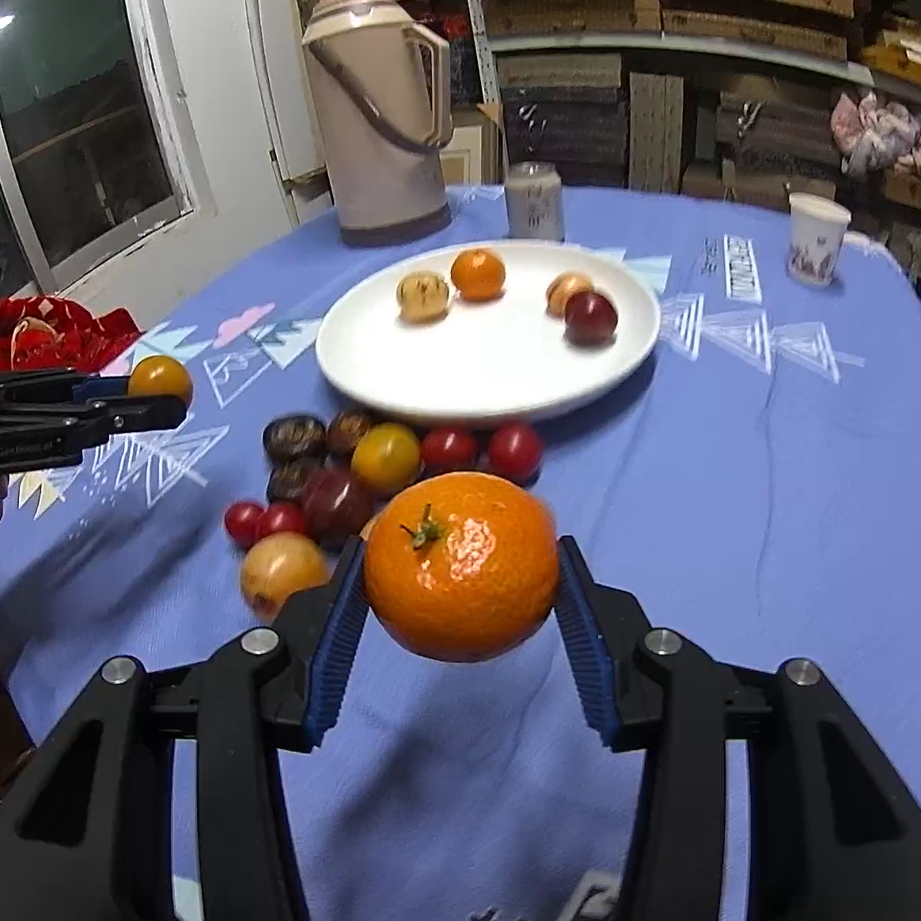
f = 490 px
The physical width of the tangerine at pixel (460, 552) comes out to 43 mm.
In camera coordinates, the white plate at pixel (499, 360) has a depth of 350 mm.
The white plate at pixel (499, 360) lies at a distance from the tangerine at pixel (460, 552) of about 265 mm.
The z-distance from the camera to the tangerine at pixel (460, 552) is 97 mm.
The paper cup at pixel (820, 224) lies at roughly 352 mm from the camera.
